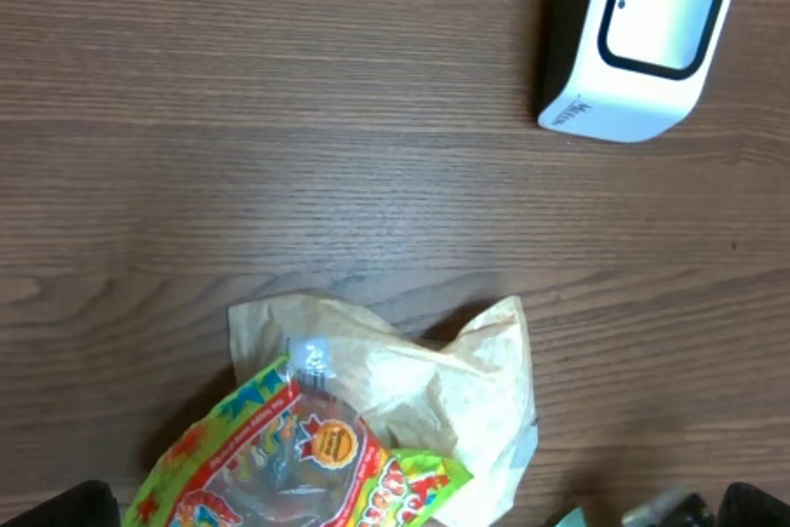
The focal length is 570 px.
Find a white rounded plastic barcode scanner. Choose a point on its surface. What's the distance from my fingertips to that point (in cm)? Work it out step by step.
Where the fingertips would meet: at (403, 514), depth ≈ 9.5 cm
White rounded plastic barcode scanner: at (627, 66), depth ≈ 33.1 cm
Forward = object depth − fingertip depth = 33.1 − 9.5 = 23.6 cm
Right of the fingertips ≈ 13.0 cm
Down from the fingertips ≈ -18.0 cm
Straight-line distance = √(forward² + right² + down²) = √(23.6² + 13.0² + (-18.0)²) = 32.4 cm
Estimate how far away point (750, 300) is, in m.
0.440
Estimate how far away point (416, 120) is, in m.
0.368
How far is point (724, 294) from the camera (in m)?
0.434
